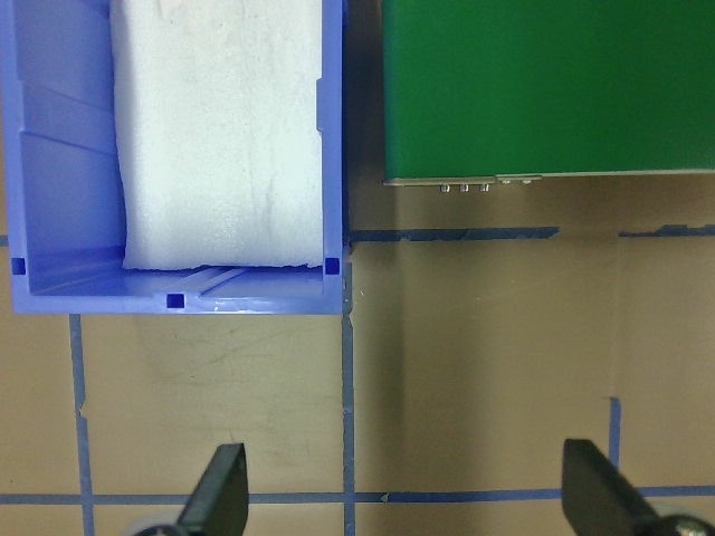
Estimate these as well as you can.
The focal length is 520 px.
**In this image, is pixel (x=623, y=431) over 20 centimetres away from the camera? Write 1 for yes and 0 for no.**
1

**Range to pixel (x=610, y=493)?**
11.7 centimetres

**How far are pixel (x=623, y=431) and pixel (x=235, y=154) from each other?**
41.5 centimetres

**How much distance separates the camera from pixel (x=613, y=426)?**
46.4 centimetres

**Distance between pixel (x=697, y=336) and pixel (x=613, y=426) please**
10.8 centimetres

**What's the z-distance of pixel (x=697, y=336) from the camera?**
45.5 centimetres

